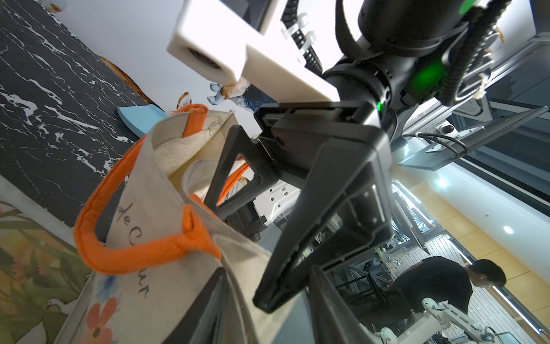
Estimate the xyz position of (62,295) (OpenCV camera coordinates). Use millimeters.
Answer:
(-223, 130, 208)

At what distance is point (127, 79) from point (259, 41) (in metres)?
0.65

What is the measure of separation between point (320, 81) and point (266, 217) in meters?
0.32

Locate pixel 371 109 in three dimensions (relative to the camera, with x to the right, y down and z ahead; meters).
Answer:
(0.052, -0.028, 0.098)

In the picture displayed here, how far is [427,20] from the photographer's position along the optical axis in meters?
0.11

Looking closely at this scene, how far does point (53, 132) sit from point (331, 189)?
44.4 cm

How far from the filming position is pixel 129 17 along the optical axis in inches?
19.78

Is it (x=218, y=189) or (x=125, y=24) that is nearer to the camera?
(x=218, y=189)

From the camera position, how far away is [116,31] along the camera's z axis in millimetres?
515

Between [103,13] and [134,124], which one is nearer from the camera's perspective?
[134,124]

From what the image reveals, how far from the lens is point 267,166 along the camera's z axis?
17.6 centimetres

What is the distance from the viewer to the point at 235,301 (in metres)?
0.09

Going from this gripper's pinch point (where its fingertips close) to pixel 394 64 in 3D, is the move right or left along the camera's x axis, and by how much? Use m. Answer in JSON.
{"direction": "right", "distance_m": 0.091}

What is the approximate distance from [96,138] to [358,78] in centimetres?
45.3

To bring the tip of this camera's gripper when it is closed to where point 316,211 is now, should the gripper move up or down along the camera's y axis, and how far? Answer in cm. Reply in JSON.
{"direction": "up", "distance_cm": 3.1}

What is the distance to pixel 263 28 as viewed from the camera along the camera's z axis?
0.08 meters

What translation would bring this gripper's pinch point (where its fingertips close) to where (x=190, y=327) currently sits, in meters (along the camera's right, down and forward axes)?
(-0.025, -0.004, -0.035)

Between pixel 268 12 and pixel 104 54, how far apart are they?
689 millimetres

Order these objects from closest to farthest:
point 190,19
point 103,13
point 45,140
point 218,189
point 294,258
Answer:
point 190,19, point 294,258, point 218,189, point 45,140, point 103,13

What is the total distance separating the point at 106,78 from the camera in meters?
0.47

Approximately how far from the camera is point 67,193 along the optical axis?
28.1 centimetres

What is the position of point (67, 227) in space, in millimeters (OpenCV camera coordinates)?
(-251, 70, 239)

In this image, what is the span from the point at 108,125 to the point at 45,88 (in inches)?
3.94

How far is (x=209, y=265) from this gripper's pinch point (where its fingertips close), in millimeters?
31

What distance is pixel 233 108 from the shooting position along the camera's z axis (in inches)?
24.04

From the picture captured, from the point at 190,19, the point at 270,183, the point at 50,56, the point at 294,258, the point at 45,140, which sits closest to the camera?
the point at 190,19

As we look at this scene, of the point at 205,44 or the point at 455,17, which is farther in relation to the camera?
the point at 455,17
